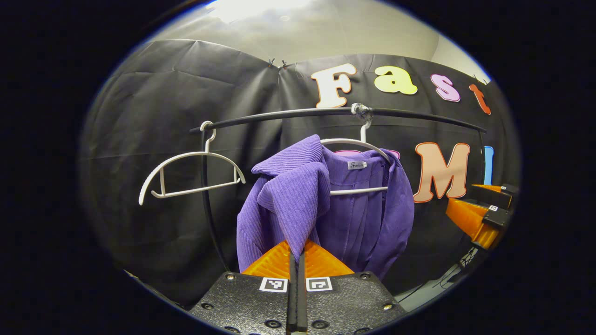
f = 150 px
How much farther into the scene does point <222, 76> lie than the thin black metal rail at pixel <288, 113>?
Answer: 0.252 metres.
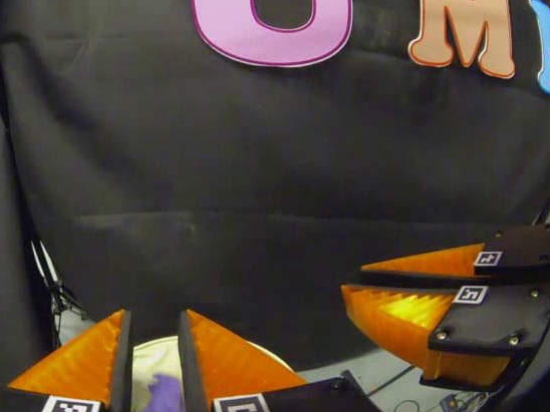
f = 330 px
How much farther into the scene does point <343, 199> lie than point <119, 83>?
Answer: 0.178 metres.
